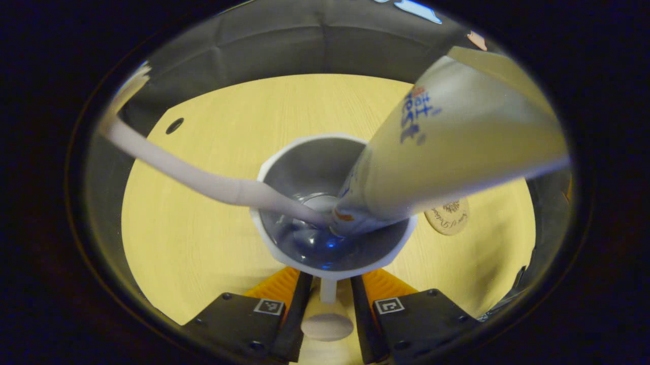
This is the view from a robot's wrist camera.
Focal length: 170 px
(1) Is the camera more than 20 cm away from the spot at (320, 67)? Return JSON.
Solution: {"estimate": true}
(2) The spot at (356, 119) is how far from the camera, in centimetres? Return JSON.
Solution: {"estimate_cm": 24.1}
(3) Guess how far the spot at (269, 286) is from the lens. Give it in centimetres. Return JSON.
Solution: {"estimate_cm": 7.5}
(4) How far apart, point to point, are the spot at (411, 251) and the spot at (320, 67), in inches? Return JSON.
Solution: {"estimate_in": 22.6}
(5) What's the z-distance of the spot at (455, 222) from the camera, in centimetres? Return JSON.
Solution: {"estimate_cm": 16.4}
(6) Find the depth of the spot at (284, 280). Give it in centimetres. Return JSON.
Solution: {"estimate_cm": 8.5}
